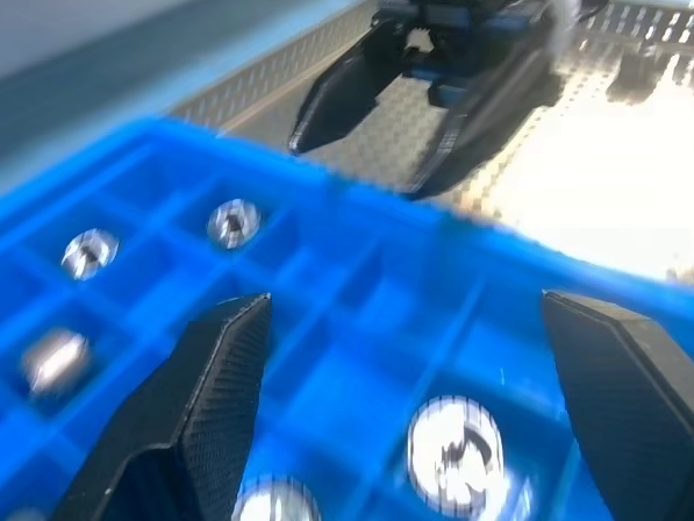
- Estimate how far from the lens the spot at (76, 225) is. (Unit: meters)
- 0.260 m from the camera.
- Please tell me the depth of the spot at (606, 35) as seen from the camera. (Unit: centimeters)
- Its depth is about 48.5 cm.
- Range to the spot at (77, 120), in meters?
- The camera is 0.431 m from the spot at (77, 120).
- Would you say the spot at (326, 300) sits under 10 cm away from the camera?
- No
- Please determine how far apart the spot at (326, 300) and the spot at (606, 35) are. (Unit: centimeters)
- I'd say 48.2 cm.
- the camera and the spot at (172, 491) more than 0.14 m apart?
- No
